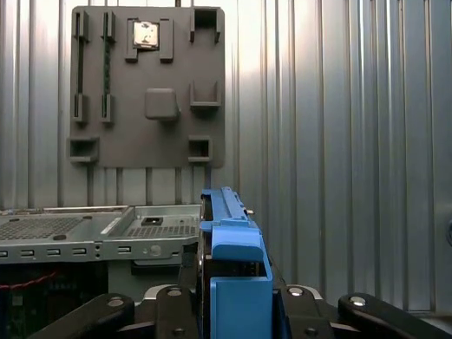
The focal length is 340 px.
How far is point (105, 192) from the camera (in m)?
0.464
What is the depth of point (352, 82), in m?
0.483
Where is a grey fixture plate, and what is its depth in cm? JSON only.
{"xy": [148, 101], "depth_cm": 32.4}
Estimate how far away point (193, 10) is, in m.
0.433
